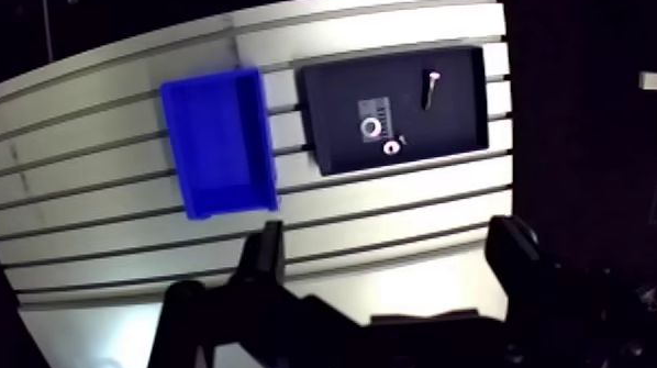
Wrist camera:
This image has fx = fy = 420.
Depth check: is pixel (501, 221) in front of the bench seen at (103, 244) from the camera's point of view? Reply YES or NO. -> YES
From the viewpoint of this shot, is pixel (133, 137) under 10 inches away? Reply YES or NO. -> NO
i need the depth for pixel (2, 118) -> roughly 18 inches
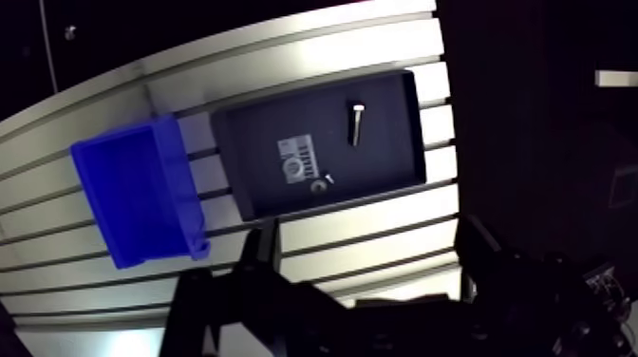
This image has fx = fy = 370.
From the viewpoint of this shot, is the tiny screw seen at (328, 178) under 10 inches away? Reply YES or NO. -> NO
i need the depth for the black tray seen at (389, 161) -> roughly 16 inches
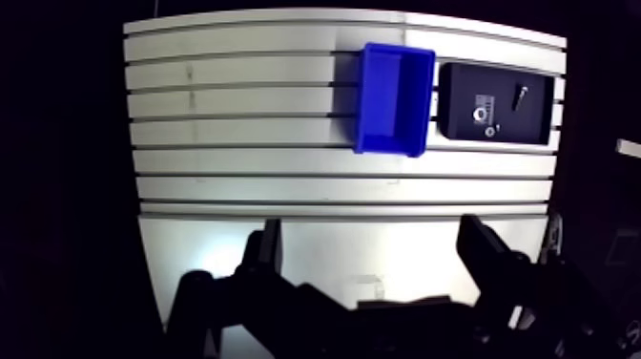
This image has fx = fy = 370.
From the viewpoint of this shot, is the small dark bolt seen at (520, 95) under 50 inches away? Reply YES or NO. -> YES
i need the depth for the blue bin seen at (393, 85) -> roughly 22 inches
